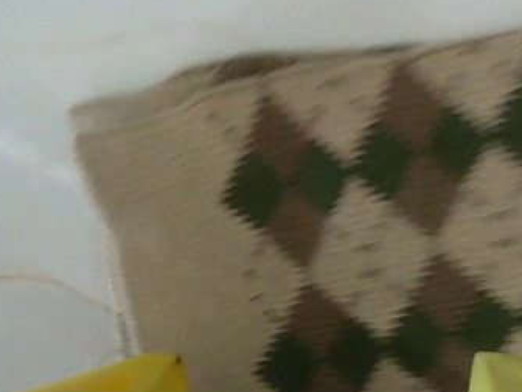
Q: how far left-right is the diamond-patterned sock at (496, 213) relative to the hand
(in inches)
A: 1.3 inches to the right
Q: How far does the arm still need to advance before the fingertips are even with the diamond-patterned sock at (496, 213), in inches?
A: approx. 1.4 inches
